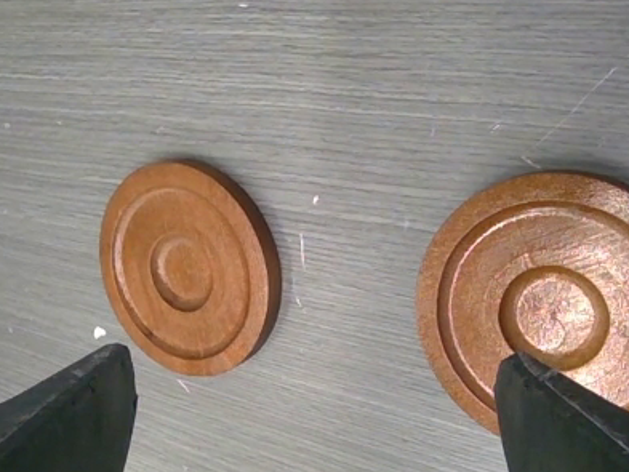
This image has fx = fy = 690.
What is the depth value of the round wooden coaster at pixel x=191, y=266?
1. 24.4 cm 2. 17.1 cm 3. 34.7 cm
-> 3
